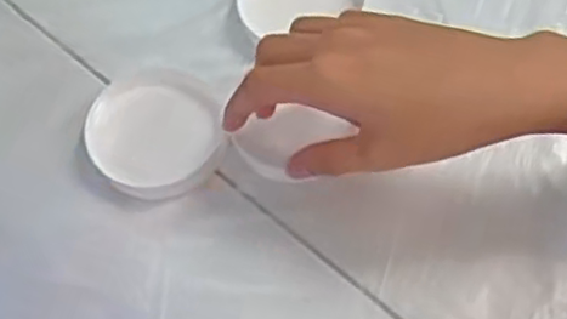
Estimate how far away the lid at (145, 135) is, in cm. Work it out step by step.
Endpoints: (82, 135), (225, 135)
Actual size: about 8.2 cm
Size in the image = 225 - 82 = 143 px
Focal length: about 840 px
Depth = focal length * actual size / size in the image = 840 * 8.2 / 143 = 48.2 cm
